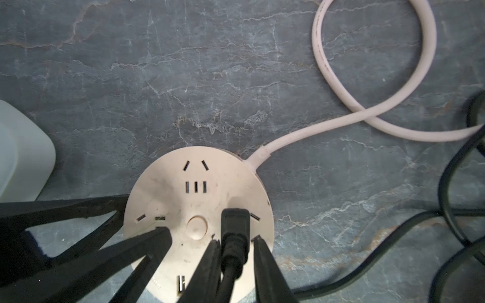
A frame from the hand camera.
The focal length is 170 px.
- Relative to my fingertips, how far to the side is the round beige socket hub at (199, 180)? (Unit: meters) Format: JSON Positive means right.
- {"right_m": -0.028}
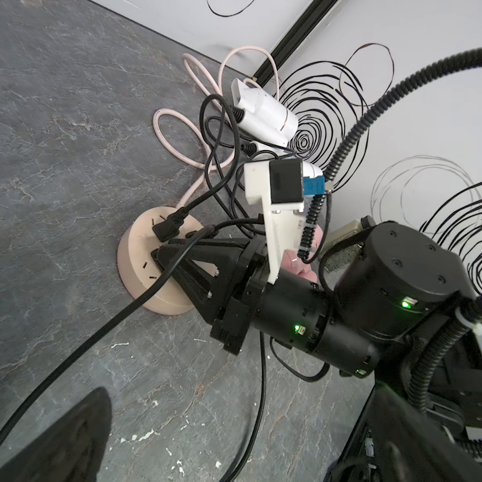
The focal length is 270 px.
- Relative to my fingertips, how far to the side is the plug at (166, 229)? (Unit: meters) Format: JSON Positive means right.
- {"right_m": -0.079}
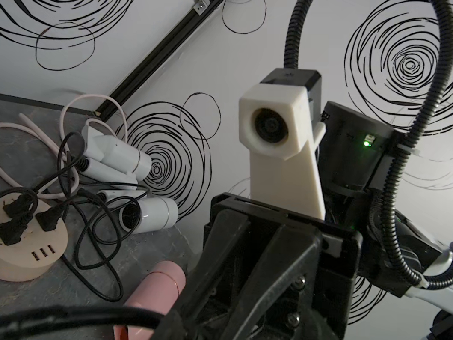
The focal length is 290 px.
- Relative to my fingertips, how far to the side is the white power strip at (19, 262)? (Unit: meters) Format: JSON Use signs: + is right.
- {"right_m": -0.264}
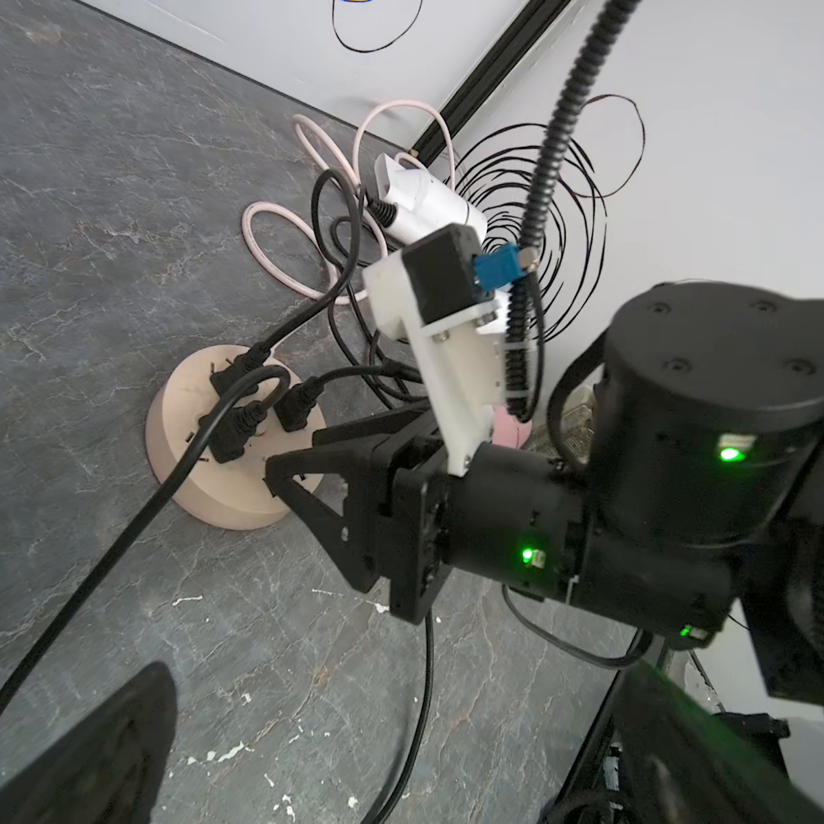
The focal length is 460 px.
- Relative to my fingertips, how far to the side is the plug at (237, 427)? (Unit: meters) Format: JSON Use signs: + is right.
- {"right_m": -0.093}
